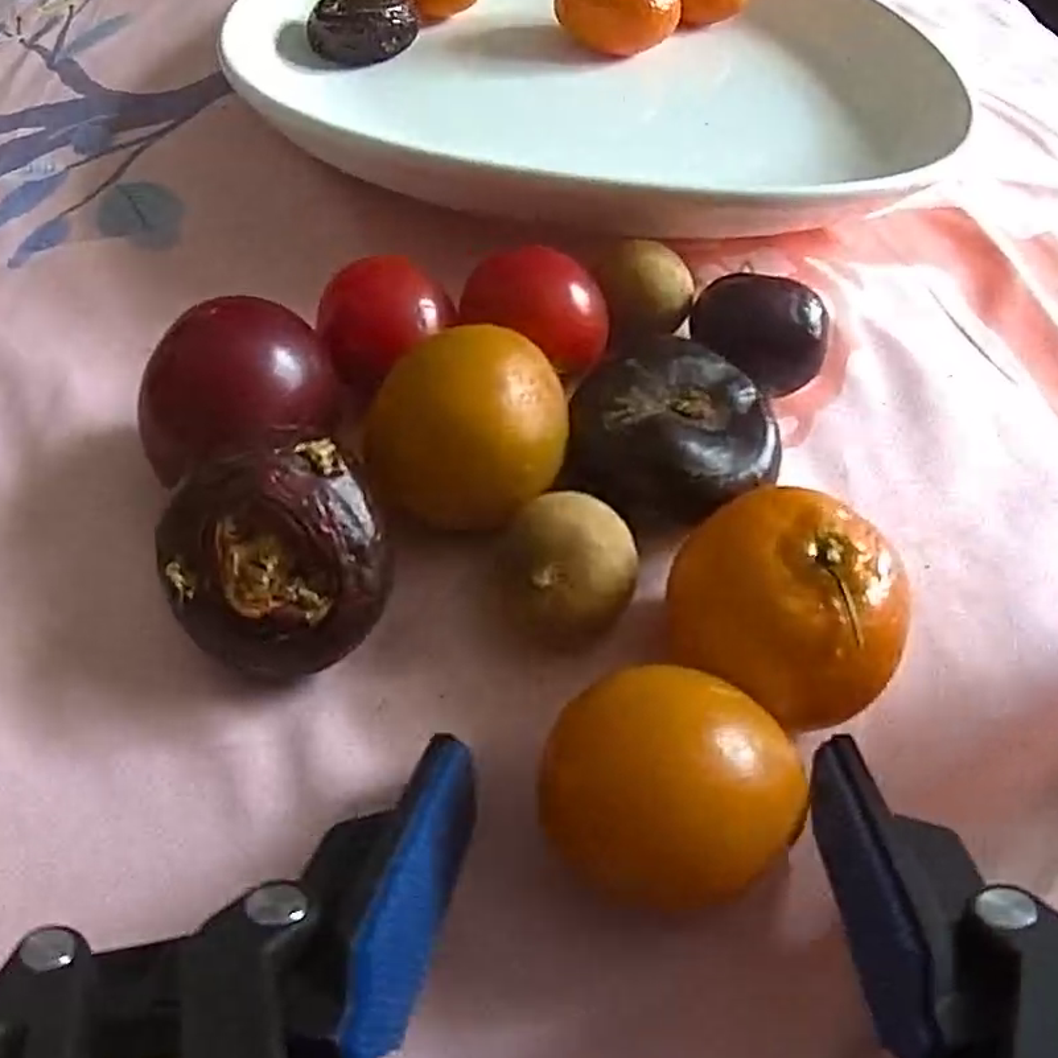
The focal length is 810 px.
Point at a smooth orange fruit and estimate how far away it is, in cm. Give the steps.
Location: (671, 786)
Edge pixels: (578, 880), (757, 701)
Size in the image = sqrt((757 - 578)^2 + (880 - 701)^2) = 253 px
True size: about 3.4 cm
Distance = focal length * true size / size in the image = 810 * 3.4 / 253 = 10.9 cm
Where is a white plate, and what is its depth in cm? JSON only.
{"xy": [642, 128], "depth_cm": 22.9}
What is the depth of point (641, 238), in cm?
18.8
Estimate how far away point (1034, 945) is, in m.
0.067
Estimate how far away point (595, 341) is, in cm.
15.9
